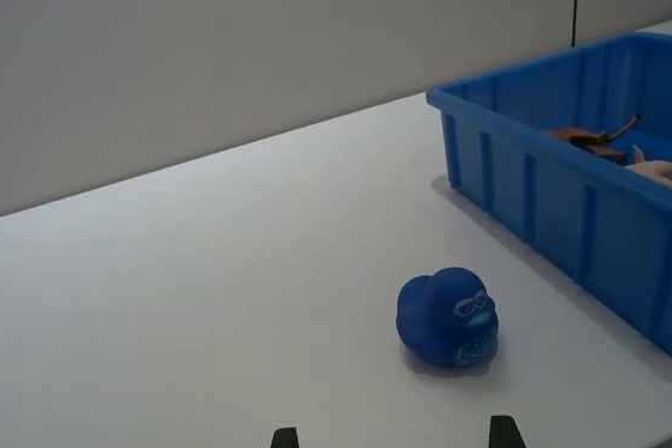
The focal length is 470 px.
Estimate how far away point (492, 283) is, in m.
0.26
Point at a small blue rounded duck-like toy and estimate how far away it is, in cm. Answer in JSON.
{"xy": [451, 319], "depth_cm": 19.6}
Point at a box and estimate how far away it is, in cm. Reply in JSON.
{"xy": [582, 228], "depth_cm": 22.0}
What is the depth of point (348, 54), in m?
0.53
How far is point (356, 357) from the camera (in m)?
0.23
